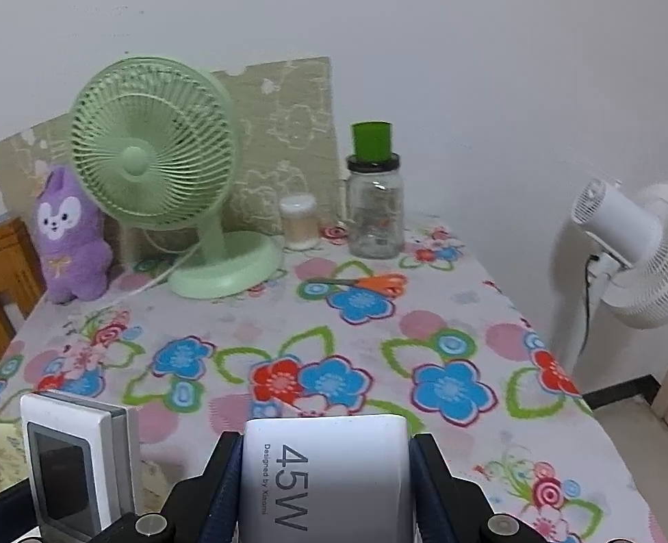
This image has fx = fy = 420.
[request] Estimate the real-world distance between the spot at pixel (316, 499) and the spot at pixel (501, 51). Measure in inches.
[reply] ~28.6 inches.
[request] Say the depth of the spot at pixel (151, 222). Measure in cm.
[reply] ~47.6 centimeters.
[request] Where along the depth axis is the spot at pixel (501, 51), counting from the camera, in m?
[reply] ~0.602 meters.
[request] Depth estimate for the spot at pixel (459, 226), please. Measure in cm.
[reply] ~75.2 centimeters.
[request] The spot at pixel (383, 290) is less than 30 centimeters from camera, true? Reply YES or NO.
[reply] NO.
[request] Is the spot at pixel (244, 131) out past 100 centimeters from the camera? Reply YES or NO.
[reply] NO.
